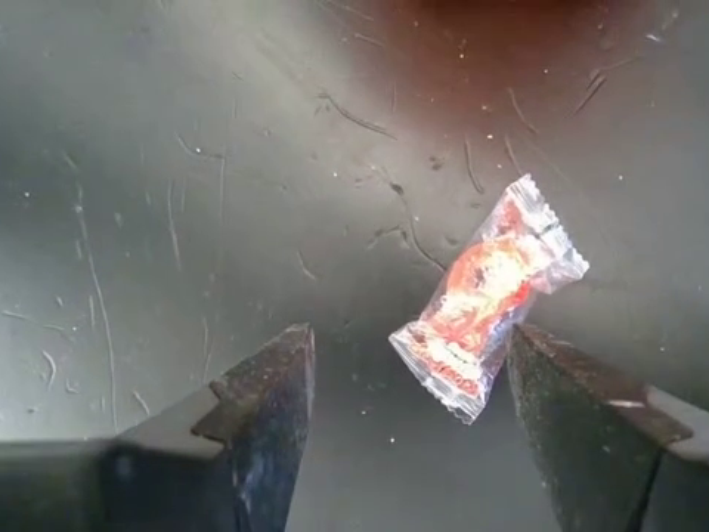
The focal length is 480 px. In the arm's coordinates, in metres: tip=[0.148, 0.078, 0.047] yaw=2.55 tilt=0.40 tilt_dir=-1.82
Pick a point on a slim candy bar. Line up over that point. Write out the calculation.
Slim candy bar: pixel (519, 260)
Where the gripper would land: (426, 320)
Error right in the image ≈ 0.030 m
Error up in the image ≈ 0.019 m
Image right, in the arm's axes = (cos(yaw), sin(yaw)) = (cos(2.55), sin(2.55)) = (-0.830, 0.558)
Image up, in the arm's axes = (-sin(yaw), cos(yaw)) = (-0.558, -0.830)
Move = error right × image right + error up × image up = 0.030 × (-0.830, 0.558) + 0.019 × (-0.558, -0.830) = (-0.036, 0.001) m
Target = tip + move = (0.148, 0.078) + (-0.036, 0.001) = (0.112, 0.079) m
Length of the move = √((-0.036)² + 0.001²) = 0.036 m
Lined up before the move (within 0.02 m)? 0.036 ≥ 0.02, so no
